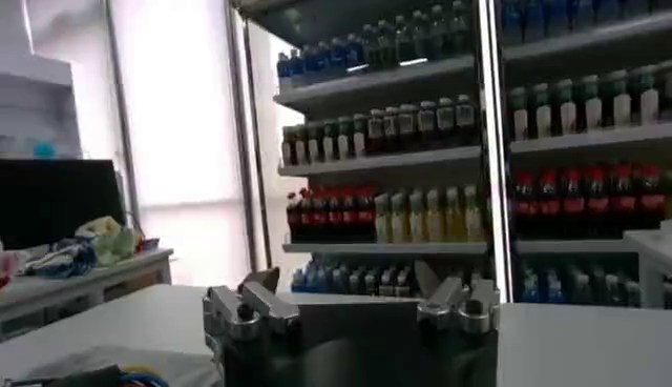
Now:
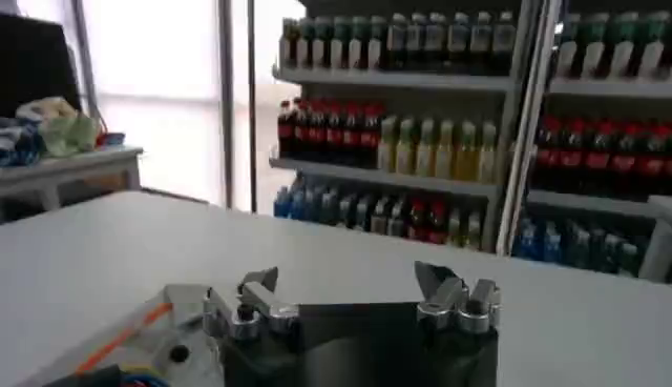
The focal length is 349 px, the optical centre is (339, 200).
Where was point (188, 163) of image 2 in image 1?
[218, 258]
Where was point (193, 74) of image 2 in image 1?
[218, 179]
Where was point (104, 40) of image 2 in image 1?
[145, 162]
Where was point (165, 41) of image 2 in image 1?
[194, 156]
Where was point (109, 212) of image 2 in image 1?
[139, 302]
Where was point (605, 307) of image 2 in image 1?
[516, 329]
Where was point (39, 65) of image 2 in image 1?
[93, 193]
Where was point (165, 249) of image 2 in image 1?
[176, 323]
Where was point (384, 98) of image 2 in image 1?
[379, 177]
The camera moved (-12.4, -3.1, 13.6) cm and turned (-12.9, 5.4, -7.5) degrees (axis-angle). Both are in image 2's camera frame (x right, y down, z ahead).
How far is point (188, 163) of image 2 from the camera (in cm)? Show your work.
Same point in image 1: (218, 258)
Lens distortion: small
Without the rotation = (218, 258) rotated by (12.9, -5.4, 7.5) degrees = (179, 161)
Shift in x = 179 - 188 = -9 px, too small to triangulate
Depth ≈ 248.4 cm
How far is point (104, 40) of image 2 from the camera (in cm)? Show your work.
Same point in image 1: (145, 162)
Lens distortion: small
Without the rotation = (145, 162) rotated by (12.9, -5.4, 7.5) degrees = (98, 43)
Shift in x = 98 - 104 = -6 px, too small to triangulate
Depth ≈ 247.7 cm
